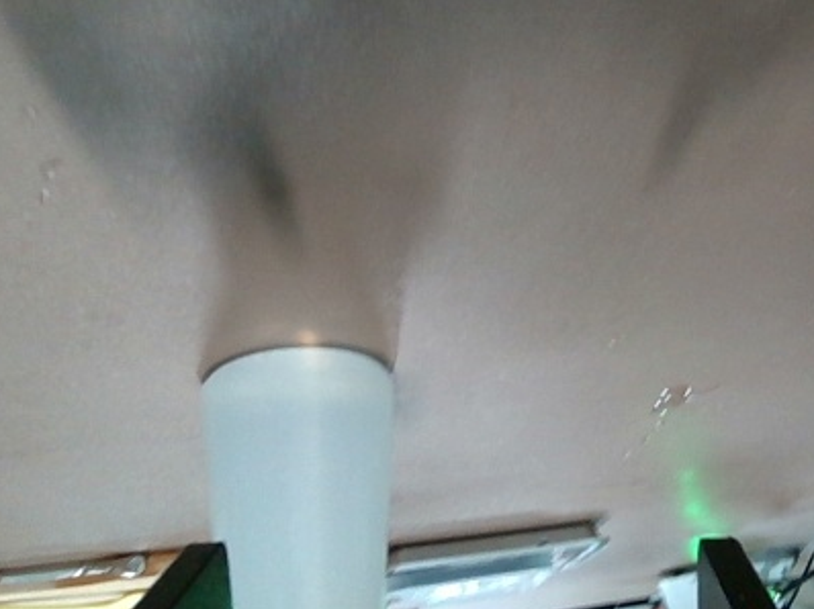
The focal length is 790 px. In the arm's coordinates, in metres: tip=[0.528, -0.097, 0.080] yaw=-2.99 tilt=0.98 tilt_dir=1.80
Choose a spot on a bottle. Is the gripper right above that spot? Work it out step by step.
Bottle: pixel (299, 526)
Going straight down, the gripper lands at: (432, 195)
Gap right in the image ~ -0.056 m
Gap up in the image ~ -0.091 m
Image right, in the arm's axes = (cos(yaw), sin(yaw)) = (cos(-2.99), sin(-2.99)) = (-0.989, -0.151)
Image up, in the arm's axes = (-sin(yaw), cos(yaw)) = (0.151, -0.989)
Move = gap right * image right + gap up * image up = -0.056 * (-0.989, -0.151) + (-0.091) * (0.151, -0.989) = (0.042, 0.098) m
Goal = tip + move = (0.528, -0.097) + (0.042, 0.098) = (0.570, 0.001) m
Length of the move = sqrt(0.042**2 + 0.098**2) = 0.107 m
Lined up (within 0.02 m)? 0.107 >= 0.02, so no
